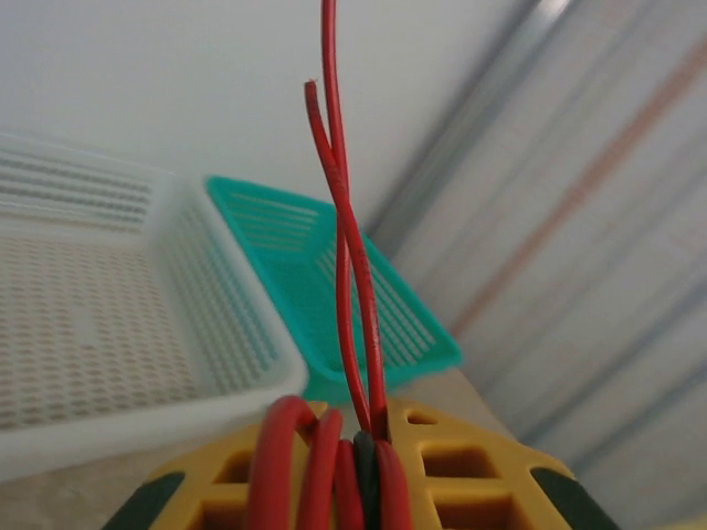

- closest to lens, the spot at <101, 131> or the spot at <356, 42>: The spot at <101, 131>
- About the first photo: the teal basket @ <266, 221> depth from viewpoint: 666 millimeters
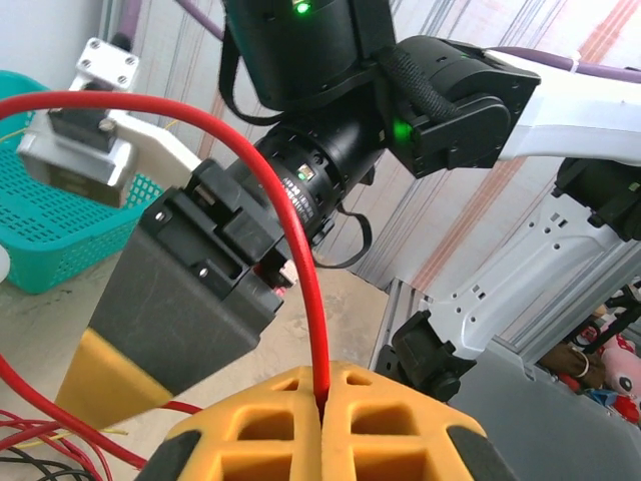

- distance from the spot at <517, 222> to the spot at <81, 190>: 695 millimeters
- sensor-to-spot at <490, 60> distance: 230 millimeters
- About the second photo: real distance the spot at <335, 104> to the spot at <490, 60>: 108 millimeters
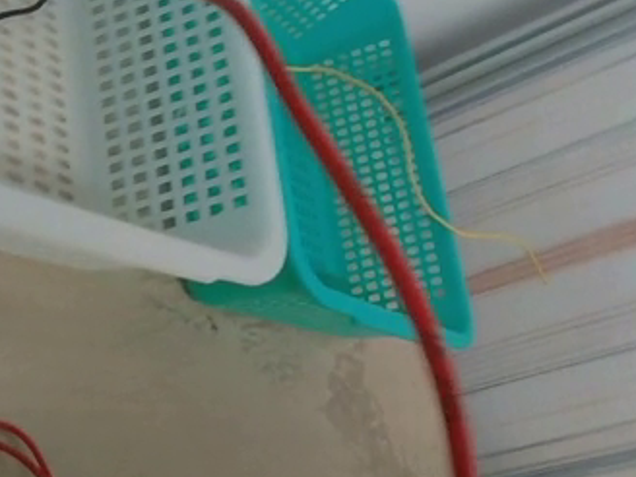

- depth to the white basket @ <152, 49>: 451 millimeters
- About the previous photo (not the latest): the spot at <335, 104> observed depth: 194 millimeters
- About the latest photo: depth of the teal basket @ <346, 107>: 707 millimeters
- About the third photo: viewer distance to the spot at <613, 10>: 845 millimeters
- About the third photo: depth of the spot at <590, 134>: 840 millimeters
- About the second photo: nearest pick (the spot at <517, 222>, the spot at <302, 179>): The spot at <302, 179>
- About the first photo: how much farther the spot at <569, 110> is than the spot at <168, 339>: 282 millimeters
